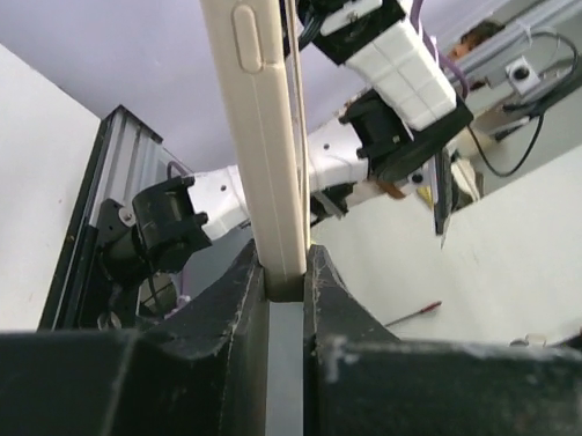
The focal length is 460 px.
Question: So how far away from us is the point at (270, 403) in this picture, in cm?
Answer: about 68.4 cm

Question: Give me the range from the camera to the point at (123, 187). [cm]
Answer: about 65.1 cm

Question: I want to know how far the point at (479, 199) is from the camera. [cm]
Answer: about 253.1 cm

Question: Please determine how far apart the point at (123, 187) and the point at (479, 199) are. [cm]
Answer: about 228.9 cm

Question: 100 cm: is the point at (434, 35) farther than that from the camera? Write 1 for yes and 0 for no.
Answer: 0

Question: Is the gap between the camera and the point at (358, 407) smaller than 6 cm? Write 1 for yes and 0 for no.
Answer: 1

